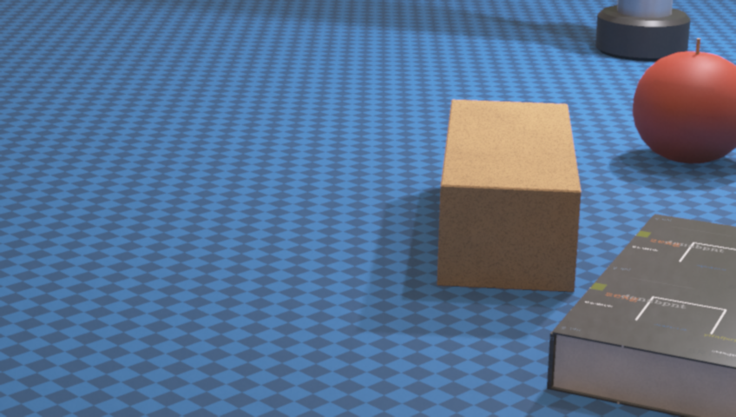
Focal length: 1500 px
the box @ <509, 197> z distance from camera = 76.4 centimetres
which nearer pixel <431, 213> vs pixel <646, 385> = pixel <646, 385>
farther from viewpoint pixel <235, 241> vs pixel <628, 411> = pixel <235, 241>
